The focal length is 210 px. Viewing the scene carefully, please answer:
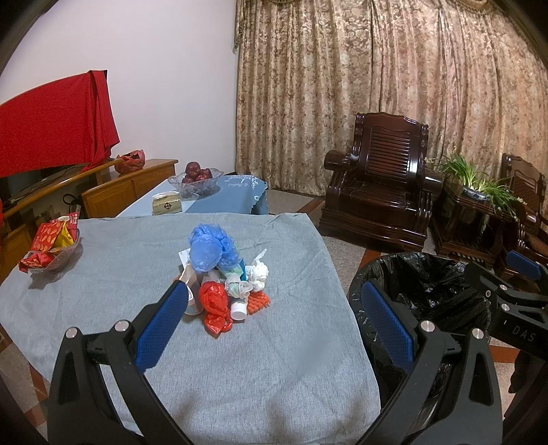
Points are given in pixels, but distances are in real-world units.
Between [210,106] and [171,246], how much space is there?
7.062 feet

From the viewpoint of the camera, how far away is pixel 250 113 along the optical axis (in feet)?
7.84

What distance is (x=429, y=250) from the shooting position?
52.96 inches

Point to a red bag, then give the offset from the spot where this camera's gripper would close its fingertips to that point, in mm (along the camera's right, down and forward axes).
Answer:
(214, 302), offset (-94, 85, 168)

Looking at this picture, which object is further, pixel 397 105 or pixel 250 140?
pixel 250 140

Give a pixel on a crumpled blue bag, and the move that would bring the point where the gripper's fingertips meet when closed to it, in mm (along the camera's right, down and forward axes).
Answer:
(210, 246), offset (-103, 0, 190)

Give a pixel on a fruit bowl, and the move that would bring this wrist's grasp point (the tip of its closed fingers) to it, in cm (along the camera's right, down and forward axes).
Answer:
[197, 178], offset (-35.5, -24.4, 76.1)

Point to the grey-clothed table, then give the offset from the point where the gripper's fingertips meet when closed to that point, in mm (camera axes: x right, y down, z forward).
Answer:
(267, 369), offset (-12, 175, 123)

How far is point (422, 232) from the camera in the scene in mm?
1149

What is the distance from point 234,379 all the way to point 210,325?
0.319 ft

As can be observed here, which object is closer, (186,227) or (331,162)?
(186,227)

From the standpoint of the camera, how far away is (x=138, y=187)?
1.26 meters

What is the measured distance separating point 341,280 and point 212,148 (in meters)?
2.05

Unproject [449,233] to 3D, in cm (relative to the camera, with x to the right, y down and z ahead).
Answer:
(129.4, 6.9, 117.8)

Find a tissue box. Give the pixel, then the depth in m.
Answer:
(167, 204), 0.719 m

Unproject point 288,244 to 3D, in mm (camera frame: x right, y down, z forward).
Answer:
(34, 52, 548)

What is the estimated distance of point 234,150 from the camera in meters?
2.68

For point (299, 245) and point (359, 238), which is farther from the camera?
point (359, 238)

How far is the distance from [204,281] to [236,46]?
3.01 metres

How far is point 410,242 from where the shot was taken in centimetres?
120.7

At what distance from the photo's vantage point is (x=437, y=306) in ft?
1.24

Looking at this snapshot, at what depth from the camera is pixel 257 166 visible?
2620mm
